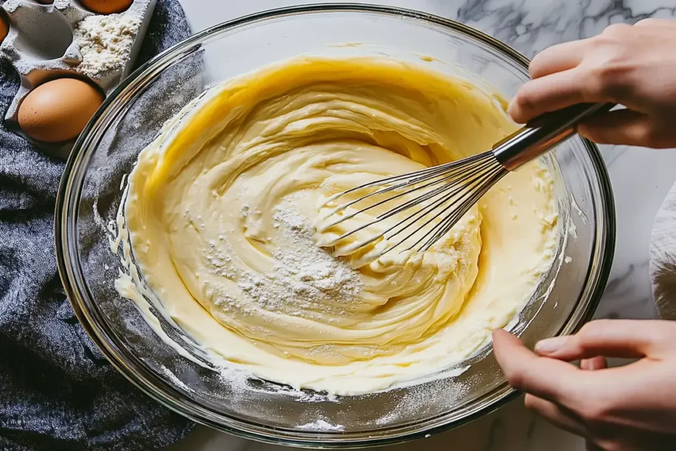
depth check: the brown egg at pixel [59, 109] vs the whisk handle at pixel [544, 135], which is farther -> The brown egg, by depth.
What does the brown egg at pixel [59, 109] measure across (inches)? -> It measures about 1.5 in.
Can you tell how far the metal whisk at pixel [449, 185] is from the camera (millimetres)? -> That's 460 mm.
